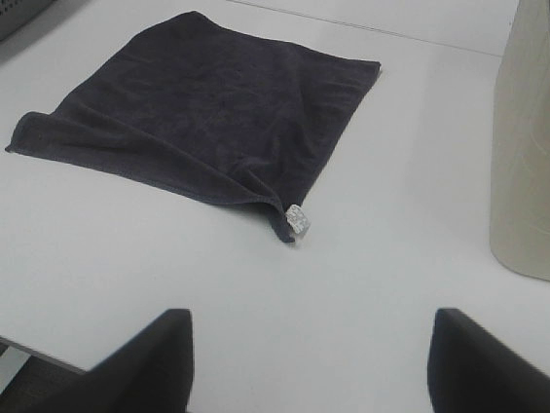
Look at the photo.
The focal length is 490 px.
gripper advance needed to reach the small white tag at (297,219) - 32.8cm.
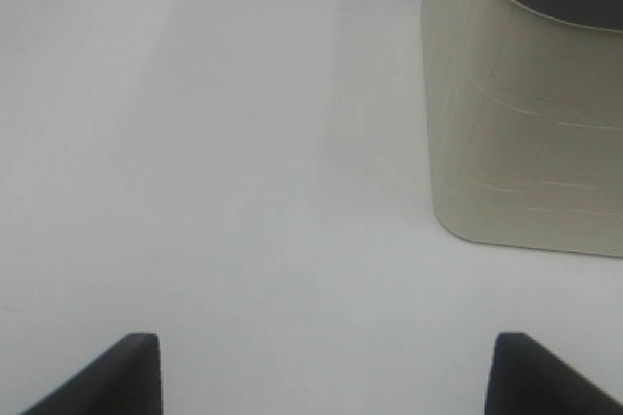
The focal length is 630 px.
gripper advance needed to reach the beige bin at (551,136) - 25.7cm.
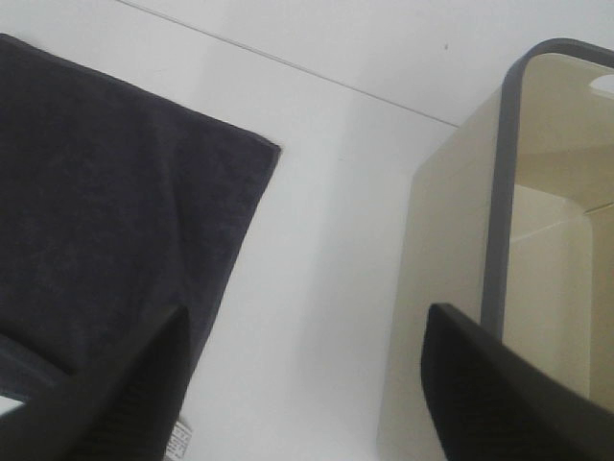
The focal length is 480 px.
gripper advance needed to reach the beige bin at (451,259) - 23.0cm.
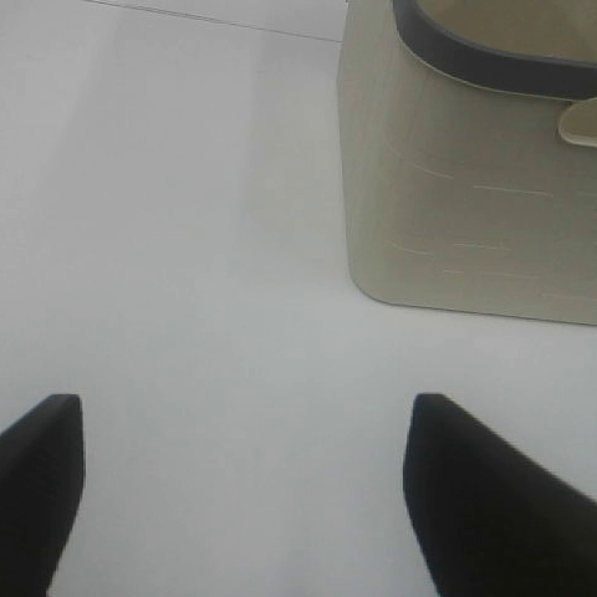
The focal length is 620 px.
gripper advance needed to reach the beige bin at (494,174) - 24.4cm.
